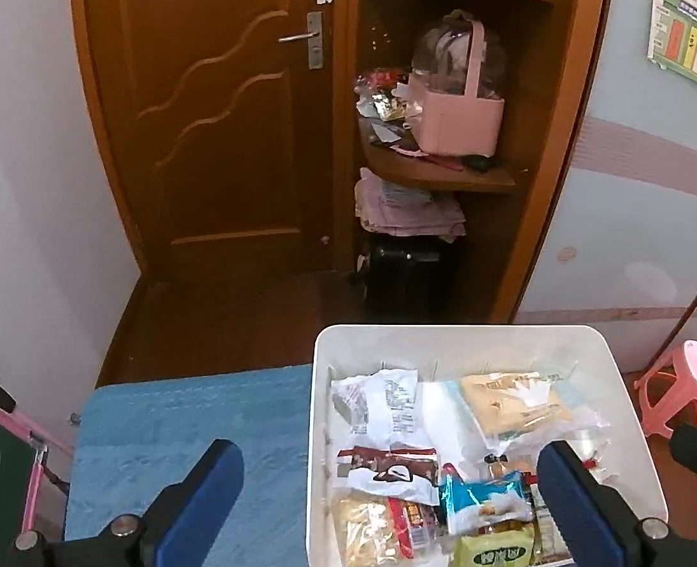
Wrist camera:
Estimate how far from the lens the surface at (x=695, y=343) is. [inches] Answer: 35.6 in
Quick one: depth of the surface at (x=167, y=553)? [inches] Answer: 2.4 in
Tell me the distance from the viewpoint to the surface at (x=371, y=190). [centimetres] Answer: 112.6 cm
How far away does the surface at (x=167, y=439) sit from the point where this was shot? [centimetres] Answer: 37.3 cm
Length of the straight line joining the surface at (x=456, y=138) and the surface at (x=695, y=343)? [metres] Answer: 1.034 m
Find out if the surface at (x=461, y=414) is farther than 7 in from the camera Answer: yes
